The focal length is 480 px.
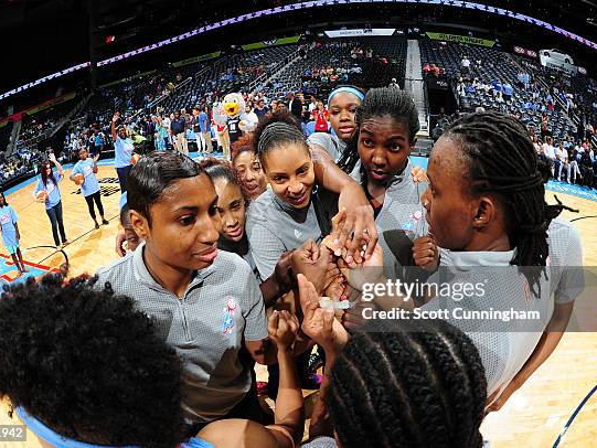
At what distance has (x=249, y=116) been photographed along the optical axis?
9.92 m

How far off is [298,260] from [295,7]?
1429cm

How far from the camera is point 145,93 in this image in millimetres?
13339

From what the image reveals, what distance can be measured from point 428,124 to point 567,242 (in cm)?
951

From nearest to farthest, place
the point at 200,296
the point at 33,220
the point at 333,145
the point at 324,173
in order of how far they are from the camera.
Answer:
the point at 200,296, the point at 324,173, the point at 333,145, the point at 33,220

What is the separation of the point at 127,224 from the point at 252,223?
2.51 feet

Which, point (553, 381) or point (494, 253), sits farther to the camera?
point (553, 381)

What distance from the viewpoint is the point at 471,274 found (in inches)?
52.0

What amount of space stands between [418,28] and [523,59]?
345 centimetres

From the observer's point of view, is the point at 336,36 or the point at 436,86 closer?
the point at 436,86

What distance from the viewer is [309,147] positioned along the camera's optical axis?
2387mm

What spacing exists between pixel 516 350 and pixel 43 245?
286 inches

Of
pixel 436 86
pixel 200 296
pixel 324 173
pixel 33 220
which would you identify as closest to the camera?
pixel 200 296

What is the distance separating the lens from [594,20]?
1041 centimetres

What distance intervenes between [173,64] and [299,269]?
14283 mm

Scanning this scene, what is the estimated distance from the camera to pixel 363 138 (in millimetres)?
2034

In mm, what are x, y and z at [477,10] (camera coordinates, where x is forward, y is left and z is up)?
(12943, -4751, 5680)

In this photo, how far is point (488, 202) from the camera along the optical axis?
1.32 metres

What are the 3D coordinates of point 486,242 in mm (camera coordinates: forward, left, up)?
(1342, -517, -50)

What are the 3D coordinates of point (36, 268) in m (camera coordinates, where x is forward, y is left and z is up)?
(6.50, 3.57, -0.61)

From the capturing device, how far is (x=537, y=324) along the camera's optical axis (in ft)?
4.66

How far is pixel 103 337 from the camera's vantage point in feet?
3.20

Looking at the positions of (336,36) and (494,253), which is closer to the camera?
(494,253)
